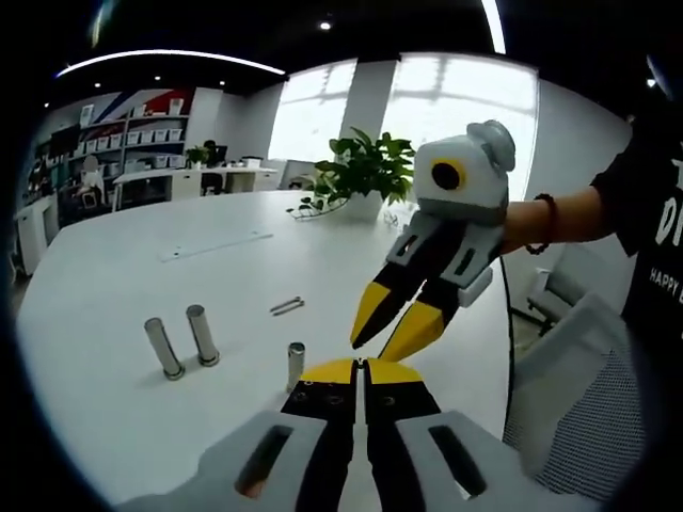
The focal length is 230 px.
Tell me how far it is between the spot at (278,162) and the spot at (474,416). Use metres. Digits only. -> 4.368
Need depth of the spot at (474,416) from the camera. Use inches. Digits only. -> 7.0
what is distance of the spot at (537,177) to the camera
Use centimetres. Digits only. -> 169.6
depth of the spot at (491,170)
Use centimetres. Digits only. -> 12.8
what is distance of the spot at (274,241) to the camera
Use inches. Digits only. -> 20.5
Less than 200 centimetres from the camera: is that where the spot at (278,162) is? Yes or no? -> No.
